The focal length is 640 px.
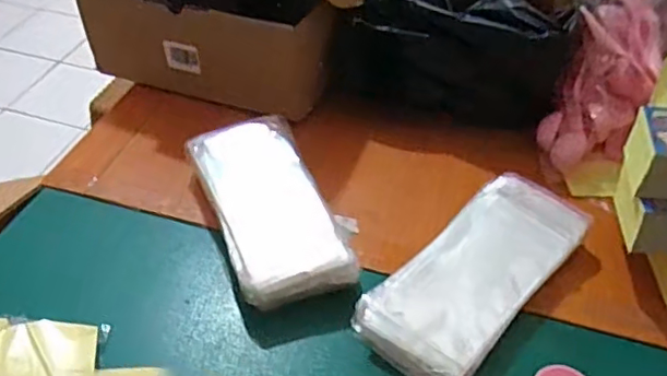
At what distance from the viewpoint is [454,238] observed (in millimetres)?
496

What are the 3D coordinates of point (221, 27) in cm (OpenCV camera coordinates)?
(-10.5, -14.7, 58.9)

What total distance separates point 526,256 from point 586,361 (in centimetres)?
8.1

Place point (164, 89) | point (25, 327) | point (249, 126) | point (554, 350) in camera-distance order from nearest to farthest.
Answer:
point (25, 327), point (554, 350), point (249, 126), point (164, 89)

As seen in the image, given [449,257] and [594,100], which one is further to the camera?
[594,100]

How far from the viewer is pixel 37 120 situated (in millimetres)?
2001

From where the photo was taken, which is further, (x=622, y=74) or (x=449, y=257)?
(x=622, y=74)

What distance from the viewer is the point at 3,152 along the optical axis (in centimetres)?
194.8

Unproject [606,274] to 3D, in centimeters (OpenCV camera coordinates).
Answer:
(20.7, 6.7, 50.8)

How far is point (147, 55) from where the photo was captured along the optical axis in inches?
25.49

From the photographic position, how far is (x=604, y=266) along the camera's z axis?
0.51 meters

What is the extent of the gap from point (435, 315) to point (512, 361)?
63mm

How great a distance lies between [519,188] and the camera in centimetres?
53.0

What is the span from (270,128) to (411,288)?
0.652 feet

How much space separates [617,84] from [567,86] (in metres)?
0.04

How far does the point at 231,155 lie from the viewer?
544mm

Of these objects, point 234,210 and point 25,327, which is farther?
point 234,210

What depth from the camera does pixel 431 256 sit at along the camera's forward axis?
1.594ft

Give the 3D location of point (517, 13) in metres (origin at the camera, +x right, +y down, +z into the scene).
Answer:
(0.155, -0.147, 0.567)

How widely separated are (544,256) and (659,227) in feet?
0.25

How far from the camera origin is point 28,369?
1.281 ft

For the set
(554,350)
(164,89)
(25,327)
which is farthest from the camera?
(164,89)

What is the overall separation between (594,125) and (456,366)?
284 millimetres
